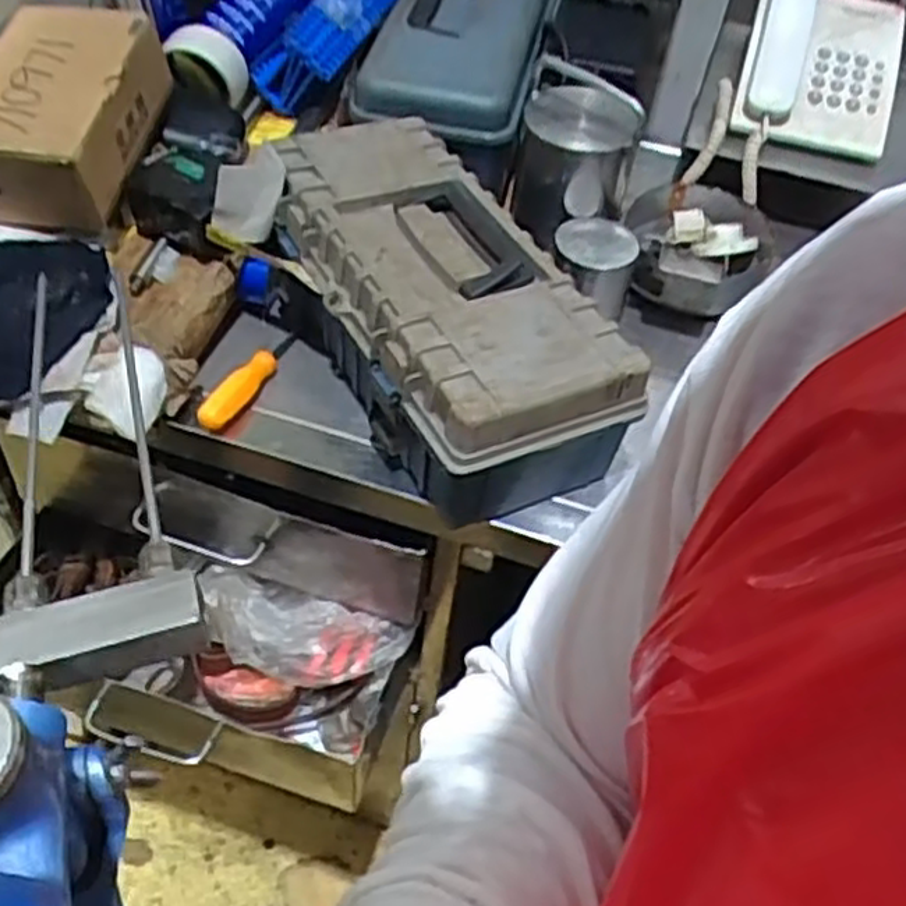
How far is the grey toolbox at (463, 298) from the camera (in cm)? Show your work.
Edge pixels: (276, 147), (593, 482)
Real span ≈ 35.5 cm
Apparent span = √((593 - 276)² + (482 - 147)²) = 461 px
Focal length ≈ 930 px
Distance = focal length · real span / apparent span = 930 · 35.5 / 461 = 71.6 cm
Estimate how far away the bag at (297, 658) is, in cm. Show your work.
Edge pixels: (199, 579), (406, 653)
Real span ≈ 20.3 cm
Apparent span = √((406 - 199)² + (653 - 579)²) = 220 px
Distance = focal length · real span / apparent span = 930 · 20.3 / 220 = 85.8 cm
